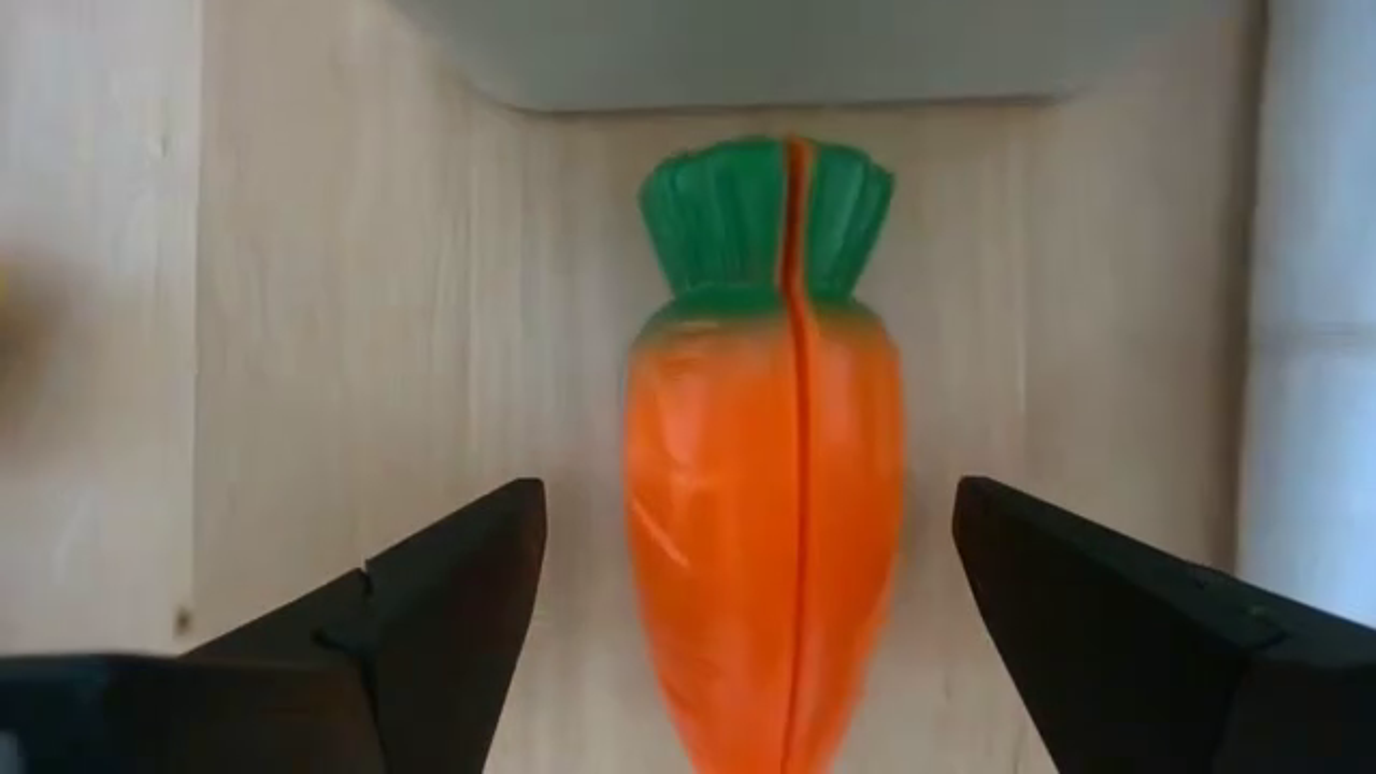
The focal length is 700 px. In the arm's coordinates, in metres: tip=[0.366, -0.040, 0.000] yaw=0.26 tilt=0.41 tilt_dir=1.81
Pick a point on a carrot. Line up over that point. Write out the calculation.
Carrot: pixel (766, 536)
Going straight down, the gripper lands at: (758, 513)
Gap right in the picture ≈ -0.001 m
Gap up in the picture ≈ 0.000 m
Picture right, in the arm's axes = (cos(yaw), sin(yaw)) = (cos(0.26), sin(0.26)) = (0.966, 0.257)
Picture up, in the arm's axes = (-sin(yaw), cos(yaw)) = (-0.257, 0.966)
Move = gap right * picture right + gap up * picture up = -0.001 * (0.966, 0.257) + 0.000 * (-0.257, 0.966) = (-0.001, 0.000) m
Target = tip + move = (0.366, -0.040) + (-0.001, 0.000) = (0.365, -0.040) m
Distance to move = sqrt((-0.001)^2 + 0.000^2) = 0.001 m
Lined up to begin with (within 0.02 m)? 0.001 < 0.02, so yes
